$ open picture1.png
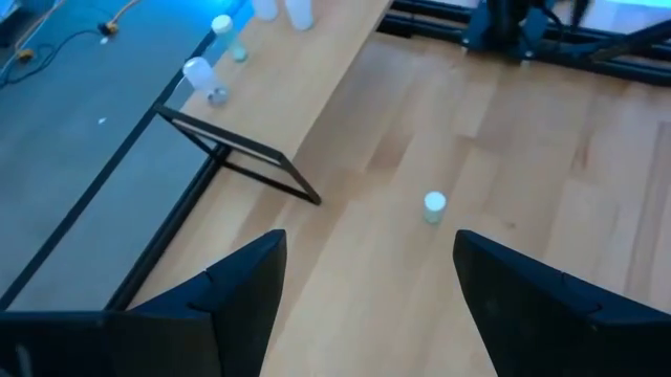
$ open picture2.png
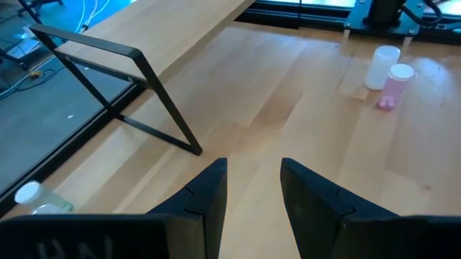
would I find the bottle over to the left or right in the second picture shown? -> left
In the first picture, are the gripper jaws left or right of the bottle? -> right
